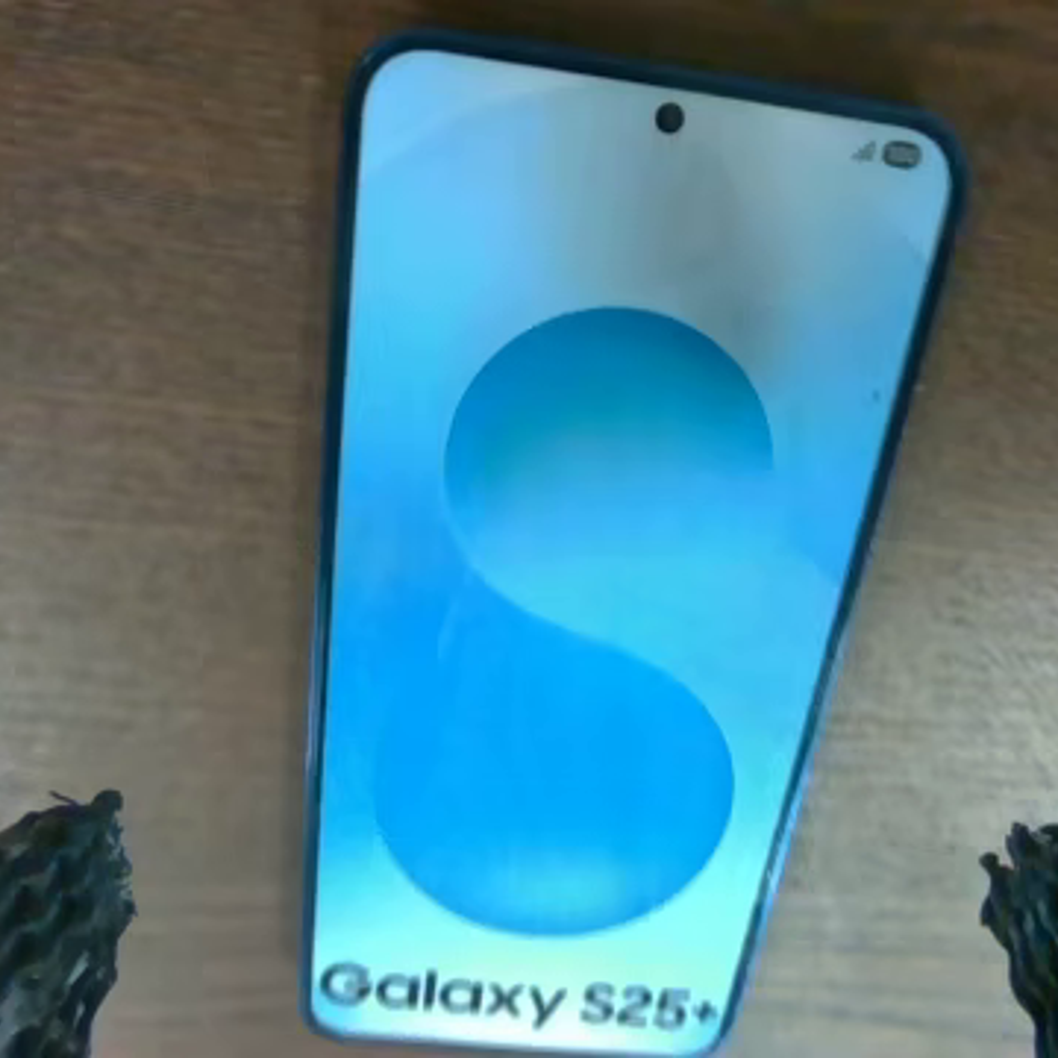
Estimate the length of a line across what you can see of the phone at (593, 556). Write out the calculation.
Physical size ≈ 7.6 cm
Opposite edges: (324, 528), (853, 584)
Size in the image = √((853 − 324)² + (584 − 528)²) = 532 px
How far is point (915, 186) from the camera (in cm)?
11.7
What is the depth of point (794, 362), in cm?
12.5
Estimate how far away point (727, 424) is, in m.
0.128
